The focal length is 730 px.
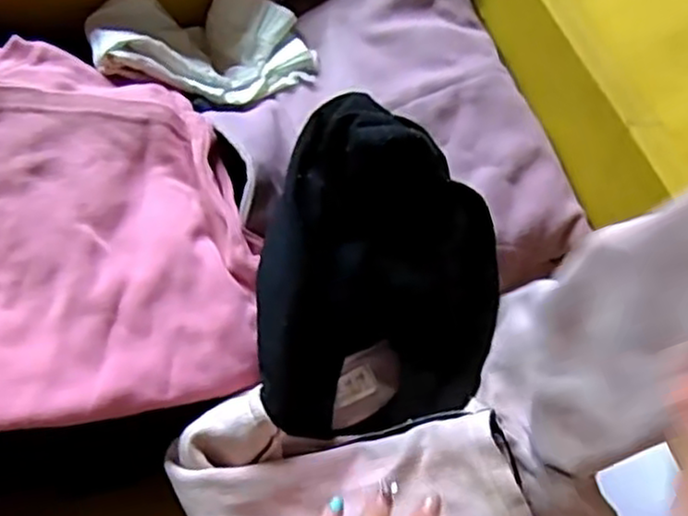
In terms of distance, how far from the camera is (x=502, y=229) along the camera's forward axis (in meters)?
0.52

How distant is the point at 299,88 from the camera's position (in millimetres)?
570

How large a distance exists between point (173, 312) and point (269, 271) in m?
0.07

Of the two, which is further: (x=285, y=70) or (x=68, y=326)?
(x=285, y=70)

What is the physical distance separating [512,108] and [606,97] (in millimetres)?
71

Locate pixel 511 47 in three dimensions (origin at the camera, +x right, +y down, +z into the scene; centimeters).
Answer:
(13.1, -16.5, 60.3)

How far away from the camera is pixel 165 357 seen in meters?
0.43

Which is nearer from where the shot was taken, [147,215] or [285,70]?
[147,215]

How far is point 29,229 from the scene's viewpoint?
17.25 inches

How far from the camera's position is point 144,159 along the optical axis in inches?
19.59

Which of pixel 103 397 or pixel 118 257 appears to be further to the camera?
pixel 118 257

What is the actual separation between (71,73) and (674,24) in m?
0.46

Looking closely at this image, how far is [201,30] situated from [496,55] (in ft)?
0.81

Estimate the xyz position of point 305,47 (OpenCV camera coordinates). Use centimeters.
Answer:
(-3.1, -16.5, 58.6)

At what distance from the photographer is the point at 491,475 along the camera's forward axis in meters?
0.43

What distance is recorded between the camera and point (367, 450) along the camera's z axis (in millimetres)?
465

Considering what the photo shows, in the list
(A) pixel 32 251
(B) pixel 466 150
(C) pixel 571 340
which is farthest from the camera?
(B) pixel 466 150

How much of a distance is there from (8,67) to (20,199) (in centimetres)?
11.1

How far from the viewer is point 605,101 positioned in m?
0.52

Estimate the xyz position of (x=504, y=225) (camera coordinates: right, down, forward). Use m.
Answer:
(0.111, -0.022, 0.525)

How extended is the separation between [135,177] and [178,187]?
0.098 feet

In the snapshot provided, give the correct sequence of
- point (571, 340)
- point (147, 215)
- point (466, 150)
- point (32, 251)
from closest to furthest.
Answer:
point (571, 340), point (32, 251), point (147, 215), point (466, 150)

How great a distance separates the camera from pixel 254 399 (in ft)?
1.39
